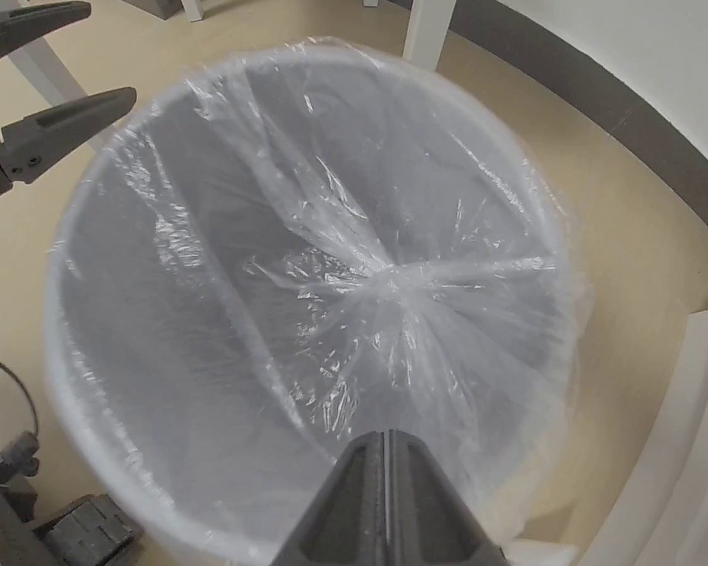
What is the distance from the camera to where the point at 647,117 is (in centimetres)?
33.6

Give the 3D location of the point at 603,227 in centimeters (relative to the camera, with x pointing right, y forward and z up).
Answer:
(35.0, 37.6, 7.6)

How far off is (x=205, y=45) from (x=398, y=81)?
1.711 ft

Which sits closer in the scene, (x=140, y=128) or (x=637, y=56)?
(x=140, y=128)

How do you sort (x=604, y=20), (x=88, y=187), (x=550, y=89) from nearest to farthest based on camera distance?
(x=88, y=187)
(x=604, y=20)
(x=550, y=89)

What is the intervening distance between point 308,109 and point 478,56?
1.534 feet

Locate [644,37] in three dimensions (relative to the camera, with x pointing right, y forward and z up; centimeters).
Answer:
(38.0, 25.7, 32.6)

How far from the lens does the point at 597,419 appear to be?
12.58 inches

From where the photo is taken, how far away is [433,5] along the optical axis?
17.8cm

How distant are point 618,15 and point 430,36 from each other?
13.29 inches

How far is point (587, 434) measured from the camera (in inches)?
12.44

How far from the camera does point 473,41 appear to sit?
1.471 feet

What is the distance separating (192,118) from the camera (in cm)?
13.8

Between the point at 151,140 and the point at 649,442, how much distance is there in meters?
0.59

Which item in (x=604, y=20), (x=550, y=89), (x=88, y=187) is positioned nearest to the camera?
(x=88, y=187)

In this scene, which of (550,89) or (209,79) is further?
(550,89)

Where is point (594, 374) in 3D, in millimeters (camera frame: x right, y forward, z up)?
(297, 333, -118)

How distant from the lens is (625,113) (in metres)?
0.36

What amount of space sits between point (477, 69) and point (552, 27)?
137mm

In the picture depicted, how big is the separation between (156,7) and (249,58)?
2.002ft

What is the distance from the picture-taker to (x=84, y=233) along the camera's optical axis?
12.6cm

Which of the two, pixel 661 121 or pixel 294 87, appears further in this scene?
pixel 661 121

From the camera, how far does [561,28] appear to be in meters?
0.34
